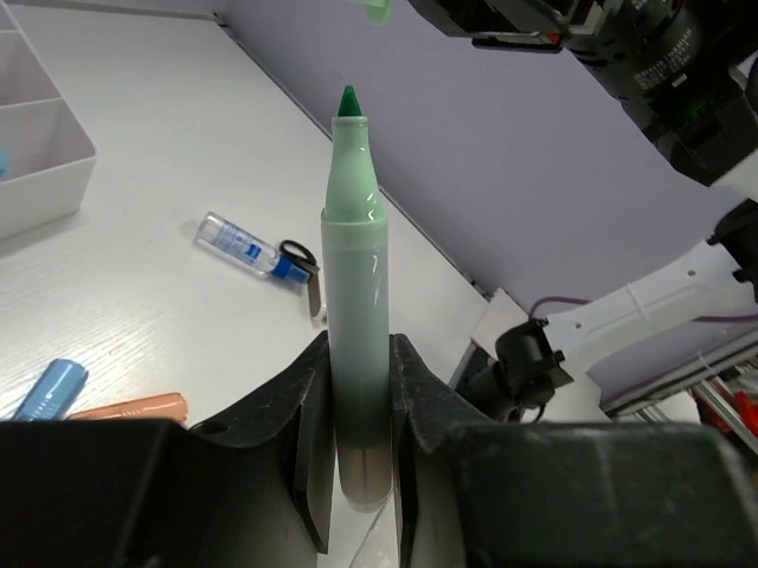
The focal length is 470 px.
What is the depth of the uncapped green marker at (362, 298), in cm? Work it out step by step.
Actual span ≈ 1.4 cm
Edge pixels: (326, 299), (388, 298)
Span in pixels = √((388 − 326)² + (299 − 298)²) = 62 px
Depth = focal length × actual span / span in pixels = 470 × 1.4 / 62 = 10.6 cm
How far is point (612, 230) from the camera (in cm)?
73.7
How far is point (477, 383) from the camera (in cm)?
59.1
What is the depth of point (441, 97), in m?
0.767
